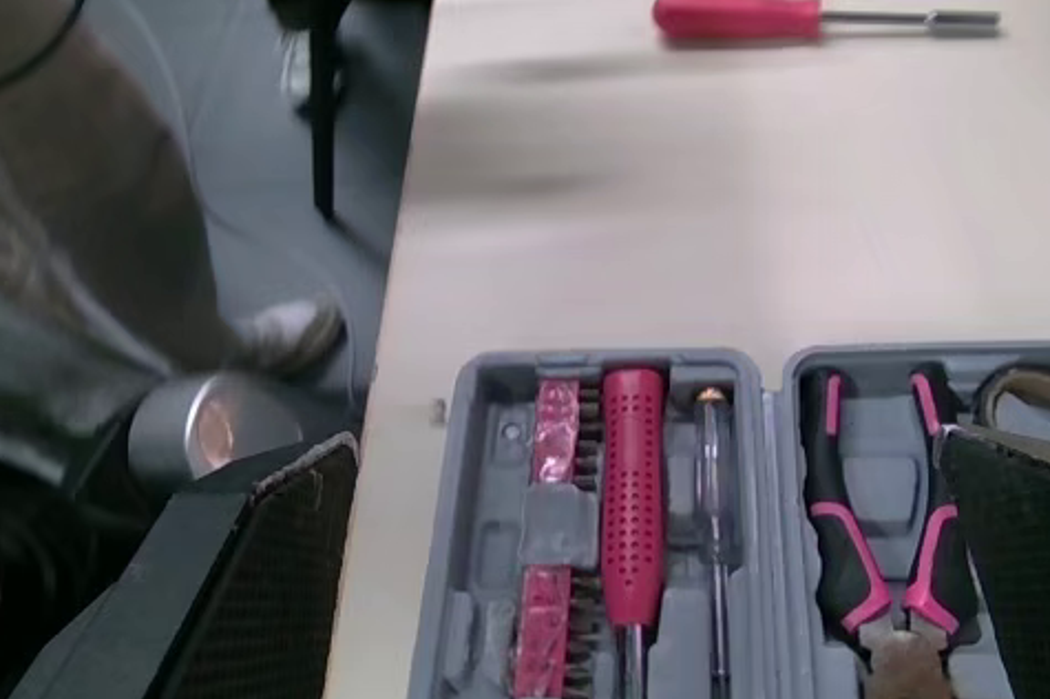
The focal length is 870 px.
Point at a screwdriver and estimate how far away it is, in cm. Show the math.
Position in the image: (699, 16)
Edge pixels: (653, 14), (998, 14)
Size in pixels = 998 - 653 = 345 px
Actual size ≈ 17.4 cm
Depth = focal length · actual size / size in pixels = 870 · 17.4 / 345 = 43.9 cm
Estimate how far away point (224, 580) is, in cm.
6.6
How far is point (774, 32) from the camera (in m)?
0.445
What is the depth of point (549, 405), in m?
0.341
